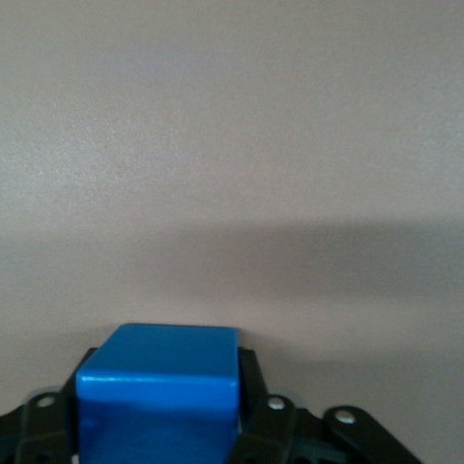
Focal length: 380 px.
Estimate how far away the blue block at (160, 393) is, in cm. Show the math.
Actual size ~ 5.0 cm
Edge pixels: (76, 393), (238, 393)
Size in pixels = 238 - 76 = 162 px
Depth = focal length * actual size / size in pixels = 380 * 5.0 / 162 = 11.7 cm
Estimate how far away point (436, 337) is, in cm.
14.6
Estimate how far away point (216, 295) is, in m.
0.154
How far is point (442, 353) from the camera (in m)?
0.147
